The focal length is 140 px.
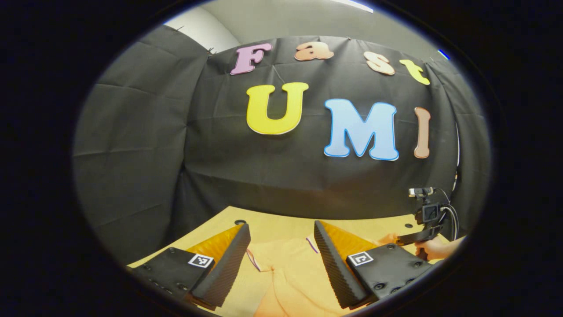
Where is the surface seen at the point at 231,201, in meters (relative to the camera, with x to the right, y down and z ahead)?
(-0.298, 0.268, 0.768)

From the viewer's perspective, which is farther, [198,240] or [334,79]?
[334,79]

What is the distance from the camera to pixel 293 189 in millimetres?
683

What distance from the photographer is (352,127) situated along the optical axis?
599 millimetres

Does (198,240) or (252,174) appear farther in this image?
(252,174)

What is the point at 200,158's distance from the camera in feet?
2.584

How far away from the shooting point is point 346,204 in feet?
2.098

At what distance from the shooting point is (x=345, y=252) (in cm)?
7.5

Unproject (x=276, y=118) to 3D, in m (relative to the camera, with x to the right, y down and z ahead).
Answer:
(-0.026, -0.257, 0.694)

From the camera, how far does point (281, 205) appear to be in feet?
2.313

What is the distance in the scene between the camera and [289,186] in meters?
0.687

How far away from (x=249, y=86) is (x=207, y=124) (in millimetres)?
373

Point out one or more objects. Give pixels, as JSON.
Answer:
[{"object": "wall cloth", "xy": [145, 145]}]

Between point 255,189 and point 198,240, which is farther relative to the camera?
point 255,189

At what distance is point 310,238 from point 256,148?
1.801 ft

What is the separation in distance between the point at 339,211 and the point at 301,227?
0.223 metres

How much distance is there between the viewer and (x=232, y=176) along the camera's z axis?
74.9cm

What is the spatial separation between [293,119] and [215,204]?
745 millimetres
